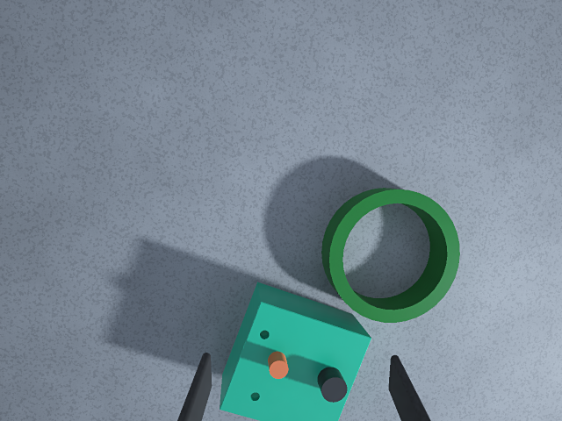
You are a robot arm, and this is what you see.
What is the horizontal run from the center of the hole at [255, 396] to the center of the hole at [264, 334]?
roughly 4.2 cm

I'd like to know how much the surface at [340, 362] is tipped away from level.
roughly 0 degrees

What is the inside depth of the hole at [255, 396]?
roughly 0.3 cm

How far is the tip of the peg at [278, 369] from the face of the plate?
roughly 1.2 cm

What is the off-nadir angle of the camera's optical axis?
roughly 9 degrees

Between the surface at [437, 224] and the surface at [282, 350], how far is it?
roughly 13.8 cm

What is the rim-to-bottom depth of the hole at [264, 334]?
roughly 0.5 cm

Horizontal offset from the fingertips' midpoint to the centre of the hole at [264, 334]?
roughly 2.0 cm

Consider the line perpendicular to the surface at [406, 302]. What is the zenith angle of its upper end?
roughly 90 degrees

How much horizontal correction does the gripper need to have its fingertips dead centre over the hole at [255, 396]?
roughly 6.1 cm

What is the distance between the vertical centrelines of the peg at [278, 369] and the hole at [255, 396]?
roughly 2.8 cm

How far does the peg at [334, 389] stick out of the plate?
roughly 1.2 cm

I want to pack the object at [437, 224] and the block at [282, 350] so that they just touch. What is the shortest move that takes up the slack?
roughly 0.7 cm

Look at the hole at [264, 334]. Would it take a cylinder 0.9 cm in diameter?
no

